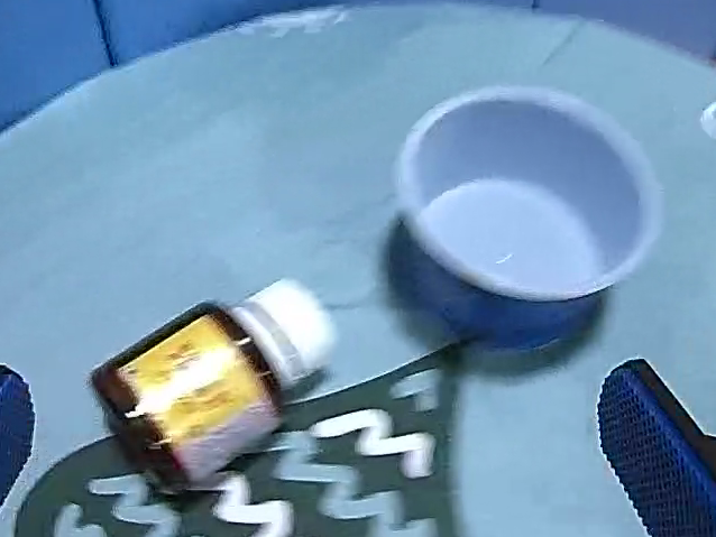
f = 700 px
(1) Which way would you flick the small brown bottle @ (201, 388), left or right from the camera's view, to widen its gap to the blue cup?
Solution: left
(2) Which edge of the image, right or left, should be trimmed inward to remove the small brown bottle @ (201, 388) while keeping the blue cup?
Solution: left
